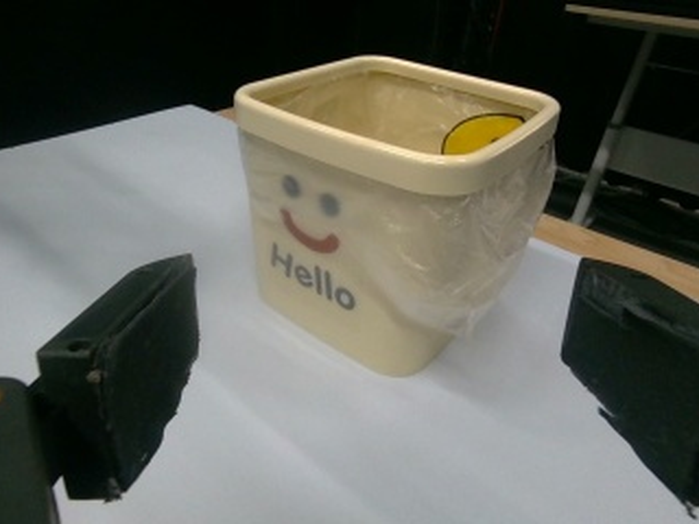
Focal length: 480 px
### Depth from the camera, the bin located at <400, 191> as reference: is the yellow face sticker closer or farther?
farther

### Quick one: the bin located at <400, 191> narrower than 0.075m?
No

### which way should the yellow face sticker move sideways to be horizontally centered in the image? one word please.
left

